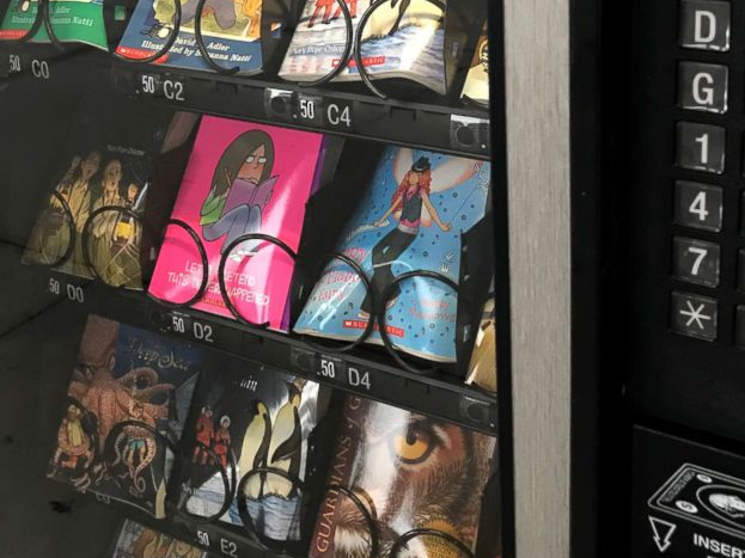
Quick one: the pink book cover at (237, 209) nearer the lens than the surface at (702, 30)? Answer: No.
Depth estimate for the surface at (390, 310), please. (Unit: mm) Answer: In this image, the depth of the surface at (390, 310) is roughly 1098 mm.
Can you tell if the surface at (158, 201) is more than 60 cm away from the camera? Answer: Yes.
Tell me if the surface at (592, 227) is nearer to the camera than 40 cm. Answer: No.
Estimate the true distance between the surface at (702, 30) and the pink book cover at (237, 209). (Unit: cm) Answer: The distance from the surface at (702, 30) to the pink book cover at (237, 209) is 52.8 cm.
